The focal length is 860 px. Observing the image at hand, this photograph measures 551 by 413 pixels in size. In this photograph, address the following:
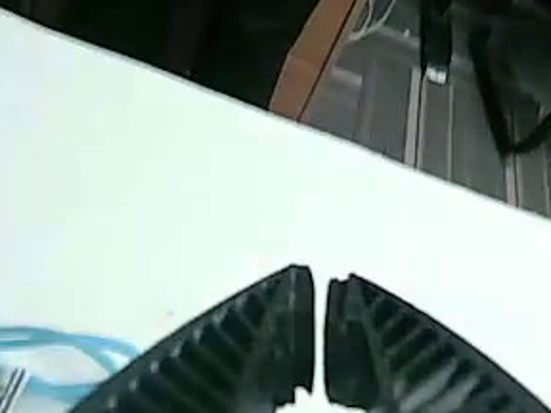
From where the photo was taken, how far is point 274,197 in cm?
58.8

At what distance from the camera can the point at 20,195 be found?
0.522 meters

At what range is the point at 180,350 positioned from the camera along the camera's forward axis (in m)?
0.118

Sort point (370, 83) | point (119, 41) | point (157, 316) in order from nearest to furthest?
point (157, 316), point (119, 41), point (370, 83)

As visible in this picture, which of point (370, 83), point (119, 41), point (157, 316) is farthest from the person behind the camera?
point (370, 83)

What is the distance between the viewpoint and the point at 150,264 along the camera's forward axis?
1.698ft

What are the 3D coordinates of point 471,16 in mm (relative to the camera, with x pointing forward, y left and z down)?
(2560, -597, -582)

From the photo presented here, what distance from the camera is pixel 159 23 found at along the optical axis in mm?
1411

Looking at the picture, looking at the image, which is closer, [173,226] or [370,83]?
[173,226]

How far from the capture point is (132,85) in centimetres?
61.5

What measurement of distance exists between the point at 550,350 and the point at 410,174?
0.166 metres

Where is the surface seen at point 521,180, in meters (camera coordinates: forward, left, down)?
(2.090, -0.611, -0.063)

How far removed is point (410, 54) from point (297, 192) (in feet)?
5.869

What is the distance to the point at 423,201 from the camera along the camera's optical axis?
63.5cm

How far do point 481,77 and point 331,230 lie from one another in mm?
1869

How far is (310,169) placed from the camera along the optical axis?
0.618 meters

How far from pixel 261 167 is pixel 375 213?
0.088 meters

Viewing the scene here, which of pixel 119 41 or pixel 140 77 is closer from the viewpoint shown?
pixel 140 77

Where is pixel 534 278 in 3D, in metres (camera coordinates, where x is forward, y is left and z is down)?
(0.620, -0.190, 0.053)

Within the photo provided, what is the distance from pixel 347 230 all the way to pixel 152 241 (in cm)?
13.7

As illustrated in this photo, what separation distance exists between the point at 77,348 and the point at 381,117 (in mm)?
1663

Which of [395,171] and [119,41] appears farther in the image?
[119,41]

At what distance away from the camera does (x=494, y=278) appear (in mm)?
606
